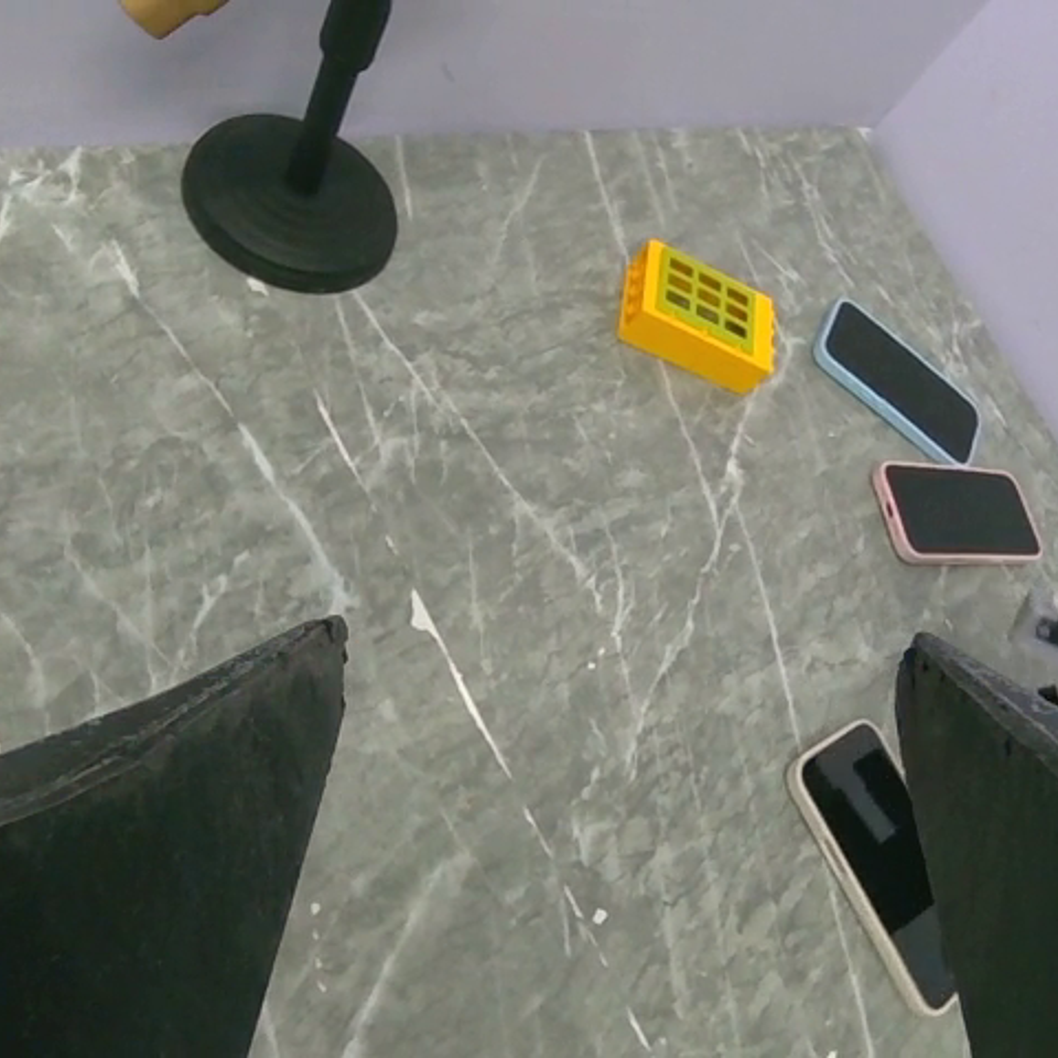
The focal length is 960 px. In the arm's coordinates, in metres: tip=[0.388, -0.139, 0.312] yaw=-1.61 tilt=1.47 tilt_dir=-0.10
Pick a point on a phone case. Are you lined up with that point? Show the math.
Phone case: at (799, 792)
Where the gripper would land if lowered straight down: (273, 930)
Gap right in the picture ~ 0.258 m
Gap up in the picture ~ 0.094 m
Picture right, in the arm's axes = (cos(yaw), sin(yaw)) = (cos(-1.61), sin(-1.61)) = (-0.039, -0.999)
Picture up, in the arm's axes = (-sin(yaw), cos(yaw)) = (0.999, -0.039)
Move = gap right * picture right + gap up * picture up = 0.258 * (-0.039, -0.999) + 0.094 * (0.999, -0.039) = (0.084, -0.261) m
New position = tip + move = (0.388, -0.139) + (0.084, -0.261) = (0.472, -0.400) m
Distance to move = sqrt(0.084**2 + (-0.261)**2) = 0.274 m
Lined up (within 0.02 m)? 0.274 >= 0.02, so no
